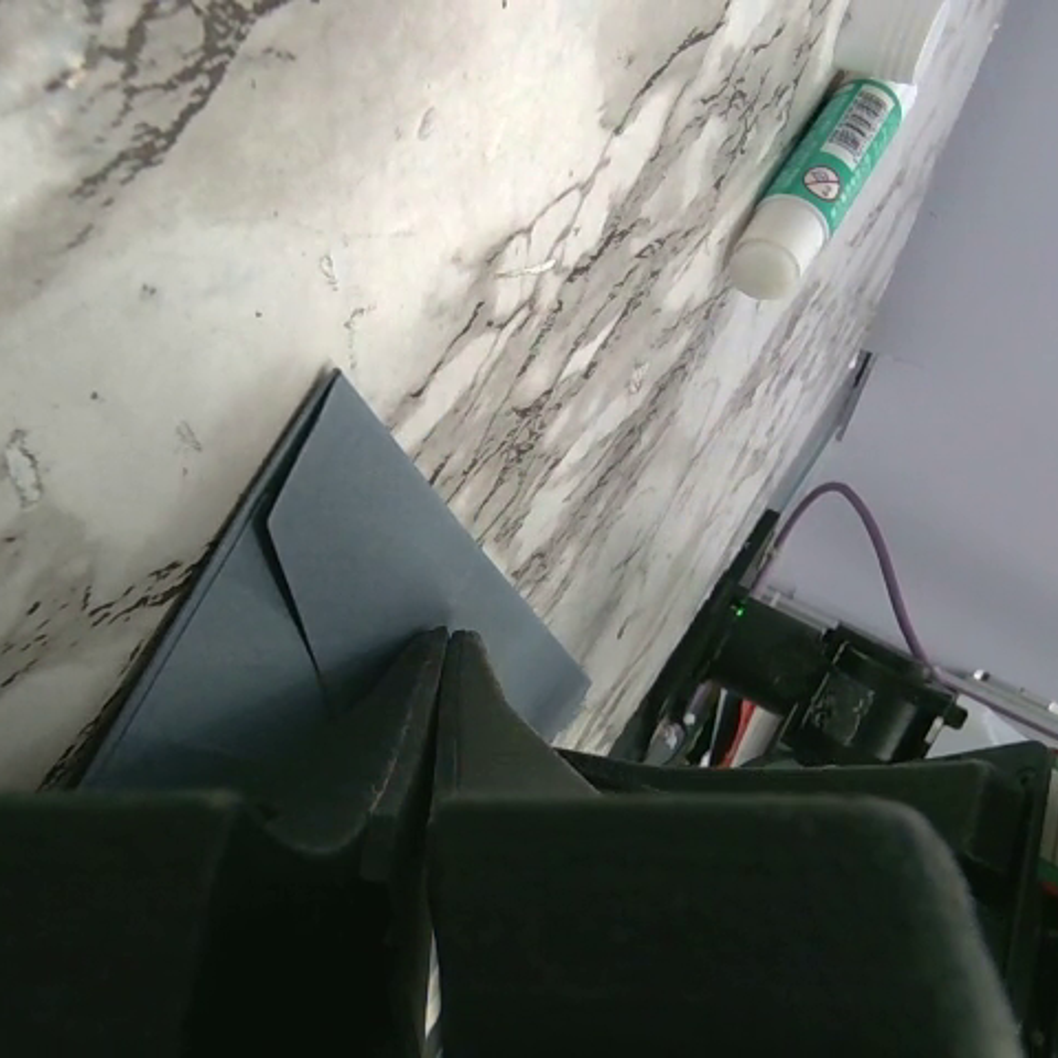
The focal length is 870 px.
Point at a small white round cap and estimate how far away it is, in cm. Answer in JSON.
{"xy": [887, 38], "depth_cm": 20.6}
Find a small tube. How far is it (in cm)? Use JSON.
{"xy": [823, 175], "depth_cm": 20.7}
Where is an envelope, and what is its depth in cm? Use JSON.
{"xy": [344, 556], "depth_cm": 11.2}
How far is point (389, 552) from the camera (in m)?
0.122
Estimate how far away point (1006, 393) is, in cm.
67.4
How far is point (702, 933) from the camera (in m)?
0.031
